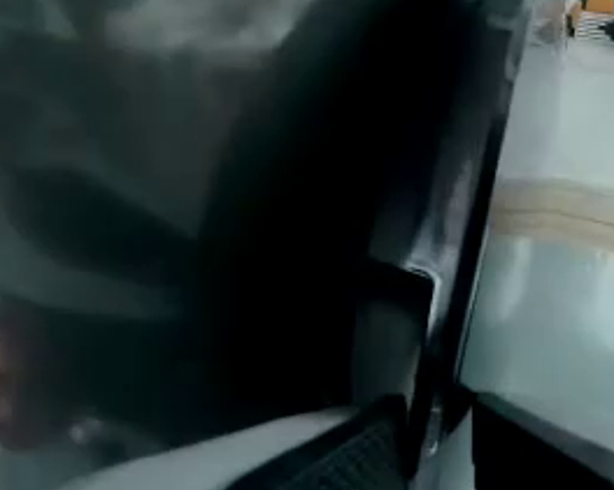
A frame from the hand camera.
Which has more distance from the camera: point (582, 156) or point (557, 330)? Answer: point (582, 156)
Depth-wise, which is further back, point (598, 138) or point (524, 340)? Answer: point (598, 138)
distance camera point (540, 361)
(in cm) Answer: 60.6
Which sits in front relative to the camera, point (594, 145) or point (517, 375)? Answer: point (517, 375)
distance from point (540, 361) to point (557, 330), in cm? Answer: 9.3
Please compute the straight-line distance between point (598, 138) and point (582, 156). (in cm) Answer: 32.5
